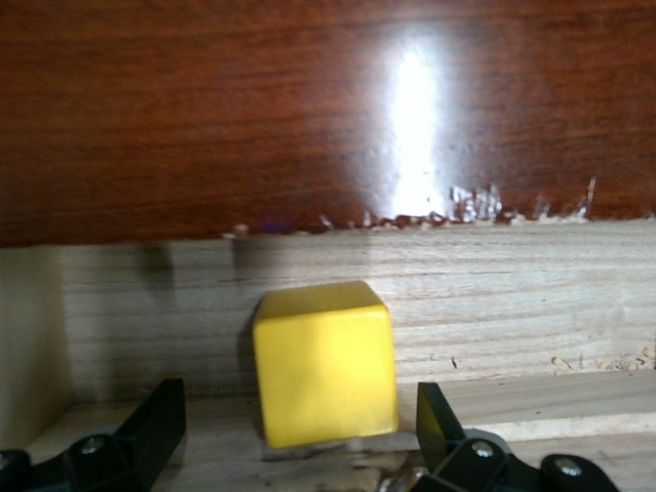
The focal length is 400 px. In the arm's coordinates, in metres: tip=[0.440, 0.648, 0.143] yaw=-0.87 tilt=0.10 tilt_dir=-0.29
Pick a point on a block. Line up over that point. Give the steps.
Block: pixel (324, 343)
Where the gripper would land: (304, 391)
Error right in the image: about 0.007 m
Error up in the image: about 0.025 m
Image right, in the arm's axes = (cos(yaw), sin(yaw)) = (cos(-0.87), sin(-0.87)) = (0.645, -0.764)
Image up, in the arm's axes = (-sin(yaw), cos(yaw)) = (0.764, 0.645)
Move = error right * image right + error up * image up = 0.007 * (0.645, -0.764) + 0.025 * (0.764, 0.645) = (0.024, 0.011) m
New position = tip + move = (0.440, 0.648) + (0.024, 0.011) = (0.464, 0.659) m
Length of the move = sqrt(0.024^2 + 0.011^2) = 0.026 m
Lined up already (within 0.02 m)? 0.026 >= 0.02, so no
